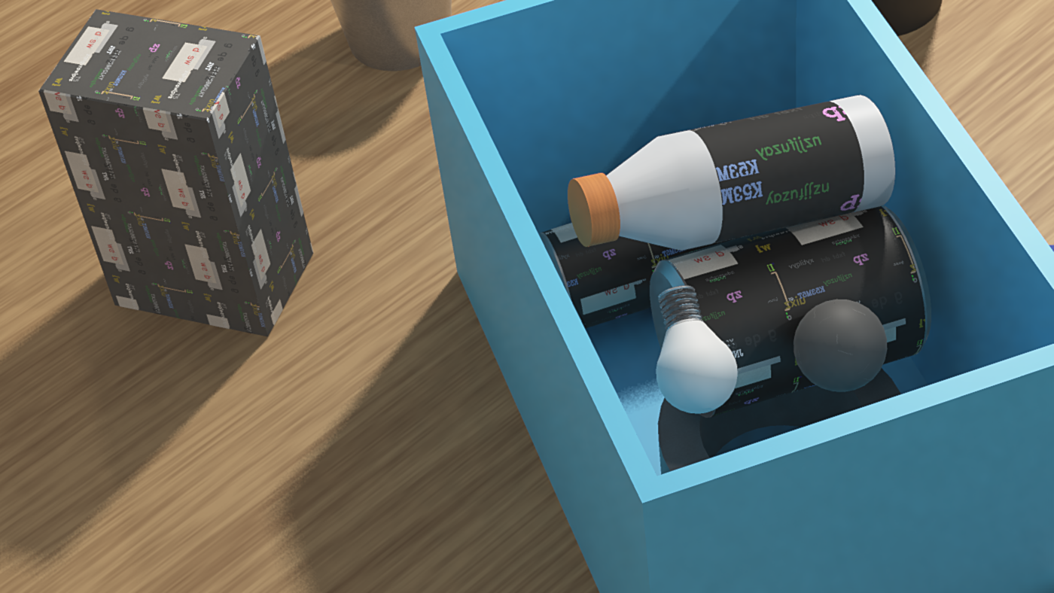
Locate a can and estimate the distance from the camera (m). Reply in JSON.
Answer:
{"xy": [793, 281], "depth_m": 0.928}

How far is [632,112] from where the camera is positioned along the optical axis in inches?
41.99

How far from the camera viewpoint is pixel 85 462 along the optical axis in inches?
41.58

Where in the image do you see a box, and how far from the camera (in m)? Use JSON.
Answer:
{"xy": [181, 168], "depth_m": 1.020}

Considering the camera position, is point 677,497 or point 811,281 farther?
point 811,281

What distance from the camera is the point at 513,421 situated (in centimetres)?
104.8

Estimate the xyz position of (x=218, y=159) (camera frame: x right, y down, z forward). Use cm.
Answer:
(-14.7, -6.5, 100.5)

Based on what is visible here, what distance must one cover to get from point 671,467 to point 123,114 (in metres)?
0.308

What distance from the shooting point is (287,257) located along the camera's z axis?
110.6 centimetres

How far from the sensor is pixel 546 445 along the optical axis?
994mm

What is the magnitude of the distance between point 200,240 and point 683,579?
342mm

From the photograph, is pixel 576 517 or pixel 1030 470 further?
pixel 576 517

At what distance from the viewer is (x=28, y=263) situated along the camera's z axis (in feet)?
3.785

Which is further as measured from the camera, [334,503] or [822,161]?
[334,503]

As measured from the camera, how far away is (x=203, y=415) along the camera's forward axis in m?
1.069

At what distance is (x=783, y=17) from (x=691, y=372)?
0.247 meters

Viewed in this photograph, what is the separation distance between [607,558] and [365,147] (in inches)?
14.03

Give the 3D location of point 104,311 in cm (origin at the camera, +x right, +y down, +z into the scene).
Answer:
(-22.5, 0.8, 112.4)

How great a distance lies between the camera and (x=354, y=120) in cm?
120.6
